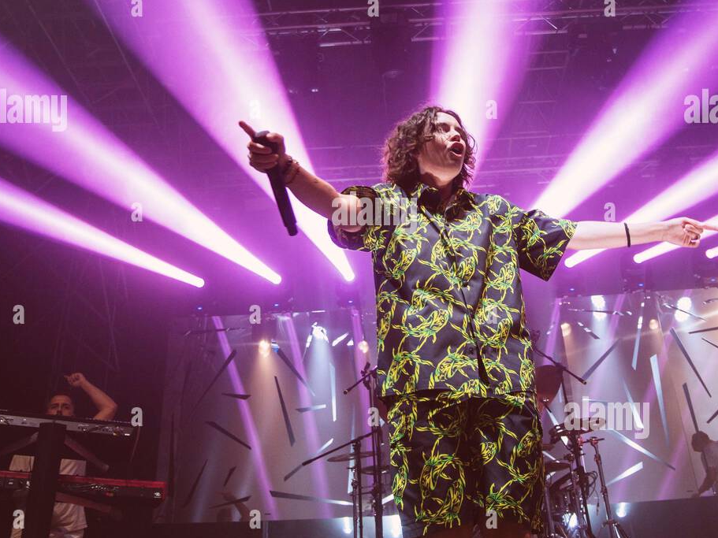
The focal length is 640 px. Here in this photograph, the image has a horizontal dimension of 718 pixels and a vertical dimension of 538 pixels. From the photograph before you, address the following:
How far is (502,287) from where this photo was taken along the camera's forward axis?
177 centimetres

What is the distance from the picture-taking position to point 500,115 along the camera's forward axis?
7.99 m

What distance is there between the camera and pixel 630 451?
832 cm

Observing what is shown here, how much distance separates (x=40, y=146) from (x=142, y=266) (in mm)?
2119

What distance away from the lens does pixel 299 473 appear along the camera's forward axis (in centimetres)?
851

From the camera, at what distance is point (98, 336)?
309 inches

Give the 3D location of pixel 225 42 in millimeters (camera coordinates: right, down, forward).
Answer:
(-1424, -2432, 6806)

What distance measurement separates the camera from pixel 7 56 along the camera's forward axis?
19.5 feet

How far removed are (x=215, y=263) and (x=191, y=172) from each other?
4.80 ft

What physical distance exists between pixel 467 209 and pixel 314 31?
5.54 metres

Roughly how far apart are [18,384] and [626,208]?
839 centimetres

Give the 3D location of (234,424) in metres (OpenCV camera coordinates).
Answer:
(-1.70, 2.12, 8.84)

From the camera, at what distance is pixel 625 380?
8.81m

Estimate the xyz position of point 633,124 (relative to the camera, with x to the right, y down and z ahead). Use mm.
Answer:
(3477, -1828, 7959)

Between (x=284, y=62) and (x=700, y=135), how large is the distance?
5.74m

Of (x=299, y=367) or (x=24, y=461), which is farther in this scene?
(x=299, y=367)

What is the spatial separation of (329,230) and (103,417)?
5.34 meters

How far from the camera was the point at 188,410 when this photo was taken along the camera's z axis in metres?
8.94

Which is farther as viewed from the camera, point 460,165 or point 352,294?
point 352,294

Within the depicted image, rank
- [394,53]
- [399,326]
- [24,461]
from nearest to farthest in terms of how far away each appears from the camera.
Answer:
[399,326] < [24,461] < [394,53]

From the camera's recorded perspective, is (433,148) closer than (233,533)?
Yes

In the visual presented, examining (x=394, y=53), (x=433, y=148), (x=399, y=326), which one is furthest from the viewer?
(x=394, y=53)

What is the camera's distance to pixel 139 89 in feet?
24.2
